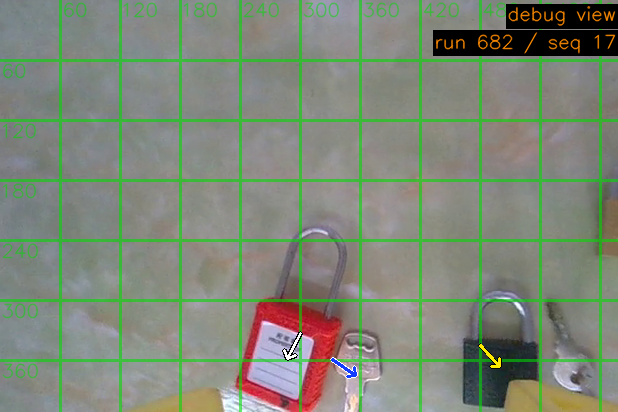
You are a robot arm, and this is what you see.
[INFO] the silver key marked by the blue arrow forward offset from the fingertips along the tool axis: 10.1 cm
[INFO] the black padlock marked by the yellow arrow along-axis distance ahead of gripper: 8.1 cm
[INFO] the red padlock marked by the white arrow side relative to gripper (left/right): left
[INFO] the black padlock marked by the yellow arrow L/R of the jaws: right
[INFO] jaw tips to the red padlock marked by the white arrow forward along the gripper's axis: 9.5 cm
